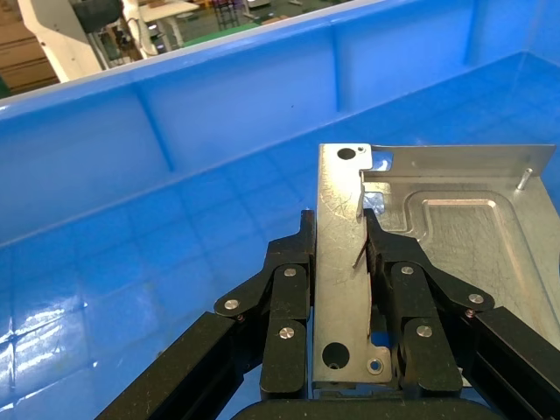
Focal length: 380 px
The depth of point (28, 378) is 21.6 centimeters.
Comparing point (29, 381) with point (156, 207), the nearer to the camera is point (29, 381).
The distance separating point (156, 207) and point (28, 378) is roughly 12.9 centimeters.
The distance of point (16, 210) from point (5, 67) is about 302.7 centimeters.
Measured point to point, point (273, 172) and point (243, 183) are 2.5 centimeters apart.
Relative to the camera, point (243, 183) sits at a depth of 30.1 centimeters.
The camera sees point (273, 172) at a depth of 30.6 centimeters.
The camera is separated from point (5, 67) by 265.3 centimeters.
